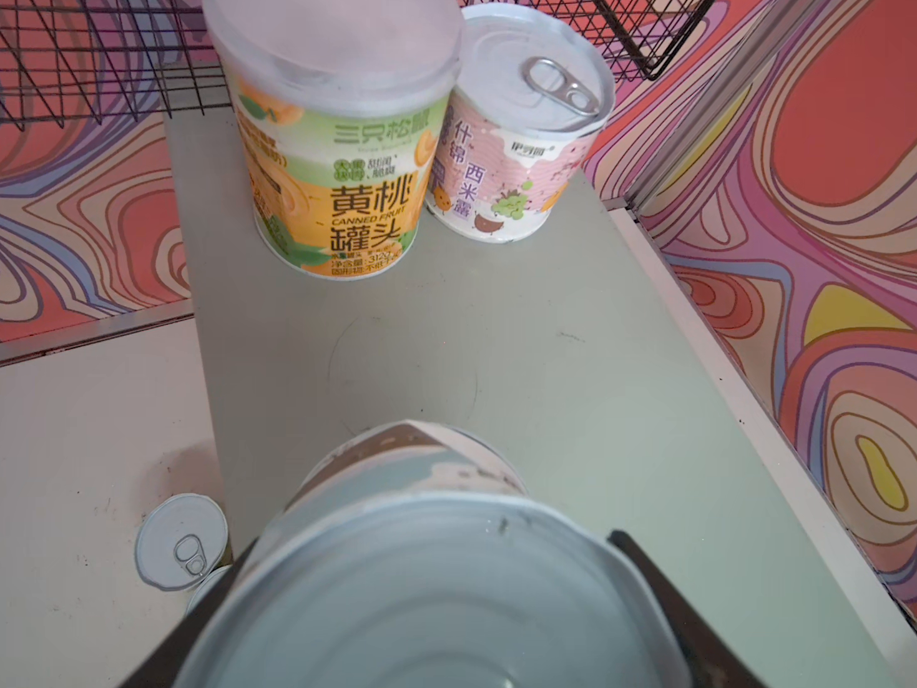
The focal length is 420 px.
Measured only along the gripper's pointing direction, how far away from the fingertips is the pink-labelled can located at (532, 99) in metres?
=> 0.121 meters
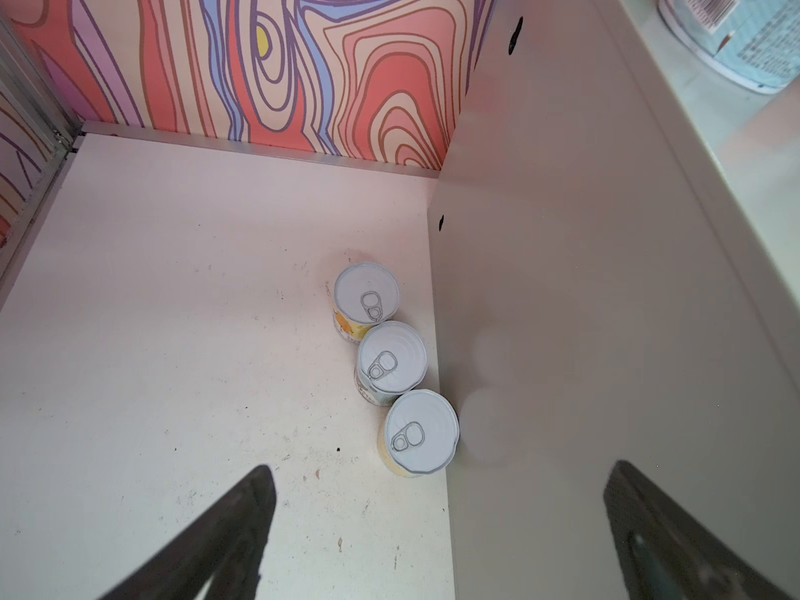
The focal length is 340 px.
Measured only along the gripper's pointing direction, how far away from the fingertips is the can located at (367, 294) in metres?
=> 0.278 meters
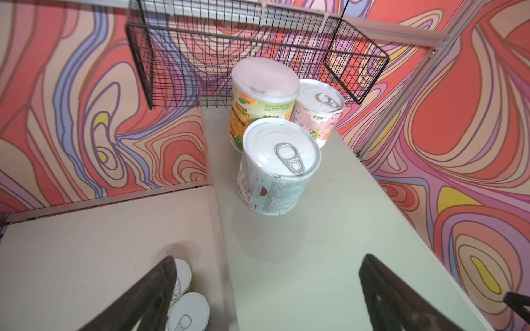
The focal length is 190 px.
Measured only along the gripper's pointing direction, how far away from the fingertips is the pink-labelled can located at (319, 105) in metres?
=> 0.179 meters
